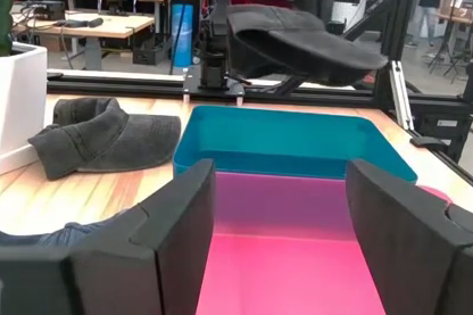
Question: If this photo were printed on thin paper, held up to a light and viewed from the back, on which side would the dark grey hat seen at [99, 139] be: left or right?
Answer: right

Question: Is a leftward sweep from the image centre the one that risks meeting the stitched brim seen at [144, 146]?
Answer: yes

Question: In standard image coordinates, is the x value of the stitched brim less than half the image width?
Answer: yes

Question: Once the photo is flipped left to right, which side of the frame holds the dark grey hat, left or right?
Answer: right

